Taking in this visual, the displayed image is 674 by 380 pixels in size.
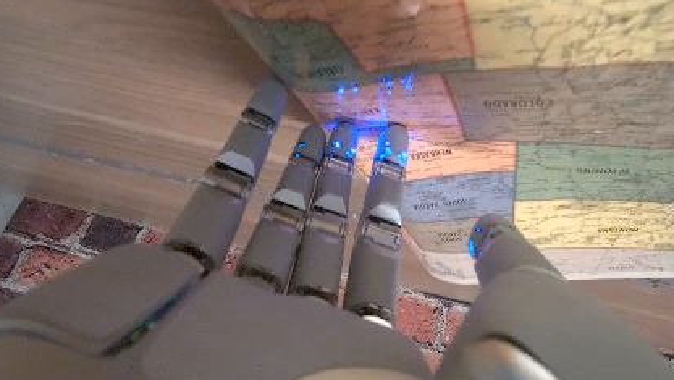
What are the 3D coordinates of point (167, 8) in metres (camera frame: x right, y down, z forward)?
(-0.068, -0.067, 0.151)

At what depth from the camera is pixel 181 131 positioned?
25.3 centimetres

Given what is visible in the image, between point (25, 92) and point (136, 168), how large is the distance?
0.10 meters

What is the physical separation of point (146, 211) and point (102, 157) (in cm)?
15.8

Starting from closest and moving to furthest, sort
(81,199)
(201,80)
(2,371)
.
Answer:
(2,371) < (201,80) < (81,199)

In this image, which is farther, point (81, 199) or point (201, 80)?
point (81, 199)

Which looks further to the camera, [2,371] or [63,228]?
[63,228]

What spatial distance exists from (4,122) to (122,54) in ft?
0.77

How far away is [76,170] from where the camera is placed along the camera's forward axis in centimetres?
40.1

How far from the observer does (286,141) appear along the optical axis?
227 mm

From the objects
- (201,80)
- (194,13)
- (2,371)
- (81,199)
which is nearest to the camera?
(2,371)

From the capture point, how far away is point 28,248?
22.27 inches

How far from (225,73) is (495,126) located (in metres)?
0.13

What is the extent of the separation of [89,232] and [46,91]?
0.39 meters

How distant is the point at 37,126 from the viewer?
317 mm

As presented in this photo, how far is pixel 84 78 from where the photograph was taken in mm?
222

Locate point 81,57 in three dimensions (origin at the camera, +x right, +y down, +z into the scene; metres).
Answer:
(-0.137, -0.065, 0.202)

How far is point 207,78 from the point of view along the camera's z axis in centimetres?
18.9

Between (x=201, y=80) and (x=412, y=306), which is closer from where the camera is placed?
(x=201, y=80)

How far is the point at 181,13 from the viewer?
151 millimetres

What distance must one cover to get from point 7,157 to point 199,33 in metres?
0.43

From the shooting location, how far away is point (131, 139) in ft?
0.94

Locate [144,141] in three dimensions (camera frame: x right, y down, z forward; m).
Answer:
(-0.148, -0.034, 0.285)
